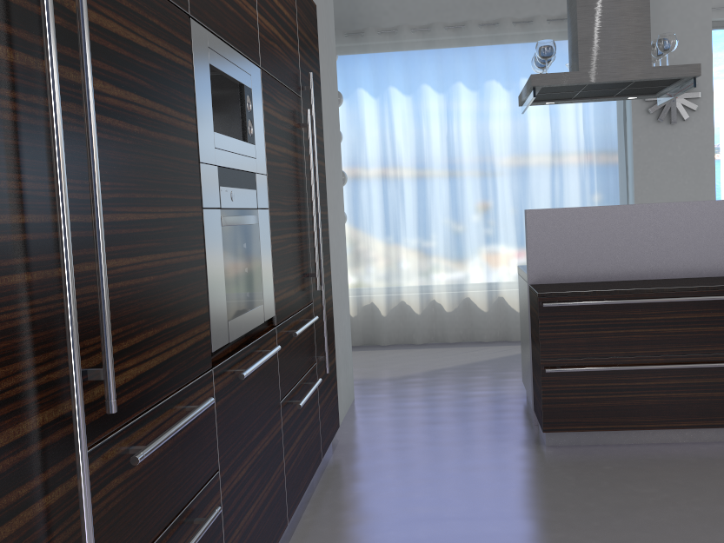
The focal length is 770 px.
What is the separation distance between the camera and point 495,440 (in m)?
4.38

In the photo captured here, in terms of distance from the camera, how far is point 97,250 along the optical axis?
58.0 inches

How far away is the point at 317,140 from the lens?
4153mm

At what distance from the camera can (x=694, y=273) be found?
14.6ft

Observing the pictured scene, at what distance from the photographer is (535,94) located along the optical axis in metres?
4.58

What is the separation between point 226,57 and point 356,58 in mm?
5217

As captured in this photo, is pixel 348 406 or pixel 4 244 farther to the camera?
pixel 348 406

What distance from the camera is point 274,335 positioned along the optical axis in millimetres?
2998

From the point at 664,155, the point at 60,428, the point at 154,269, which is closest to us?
the point at 60,428

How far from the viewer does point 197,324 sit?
7.00 ft

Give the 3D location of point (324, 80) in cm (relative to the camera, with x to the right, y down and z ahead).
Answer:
(-23, -121, 486)

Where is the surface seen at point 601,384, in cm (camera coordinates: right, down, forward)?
(128, 61, 409)

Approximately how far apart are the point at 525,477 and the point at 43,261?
9.61ft

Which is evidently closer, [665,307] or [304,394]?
[304,394]

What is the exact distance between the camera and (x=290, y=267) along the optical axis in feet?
11.0

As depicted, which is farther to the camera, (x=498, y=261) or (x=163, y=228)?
(x=498, y=261)

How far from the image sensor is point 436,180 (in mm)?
7506

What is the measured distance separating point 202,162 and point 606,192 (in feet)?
19.1

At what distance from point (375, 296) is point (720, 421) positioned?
4082mm

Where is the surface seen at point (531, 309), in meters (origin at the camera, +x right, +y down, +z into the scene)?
(0.99, 0.22, 4.48)

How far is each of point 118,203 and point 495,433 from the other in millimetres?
3319

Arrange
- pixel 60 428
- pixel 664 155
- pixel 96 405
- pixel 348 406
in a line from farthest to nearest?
pixel 664 155 → pixel 348 406 → pixel 96 405 → pixel 60 428

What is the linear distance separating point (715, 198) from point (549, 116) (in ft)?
5.69
